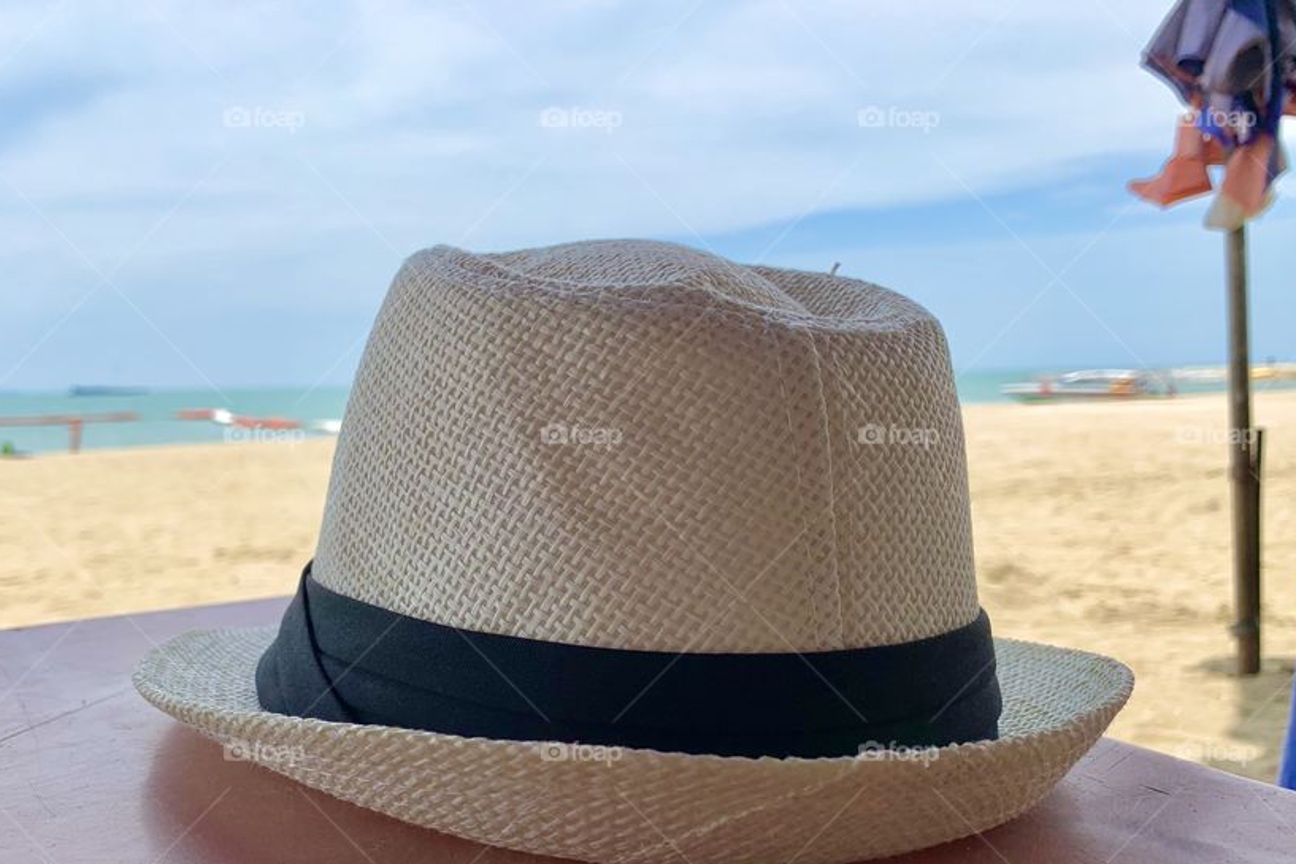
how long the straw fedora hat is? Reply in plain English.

About 27.1 cm.

